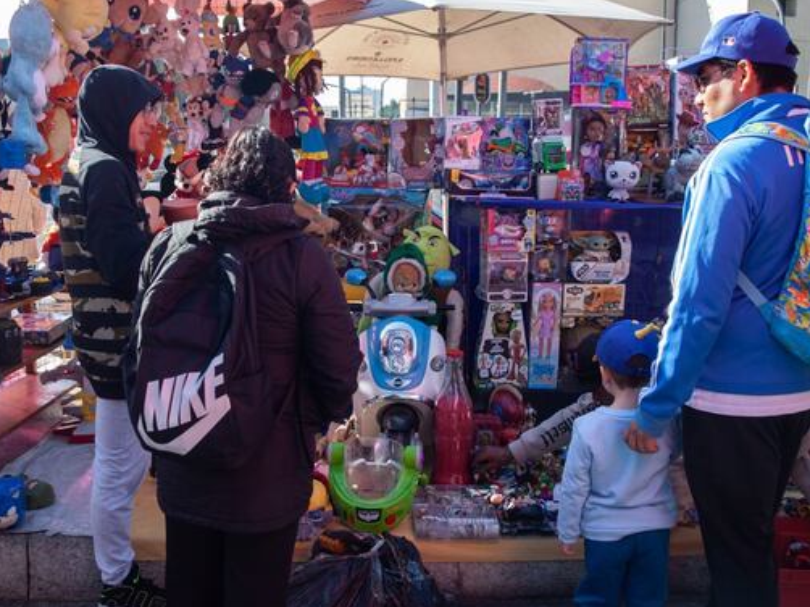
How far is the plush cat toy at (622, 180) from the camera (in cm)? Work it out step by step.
Edges: (622, 159), (622, 200)
True size: about 23.0 cm
Size in pixels = 200 - 159 = 41 px
Focal length: about 880 px
Distance = focal length * true size / size in pixels = 880 * 23.0 / 41 = 493.7 cm
